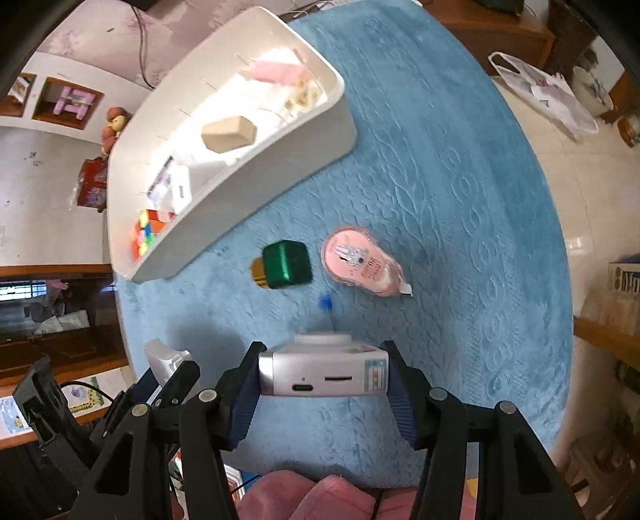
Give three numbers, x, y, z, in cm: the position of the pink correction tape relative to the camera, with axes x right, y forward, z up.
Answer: [2.1, 18.8, 1.9]
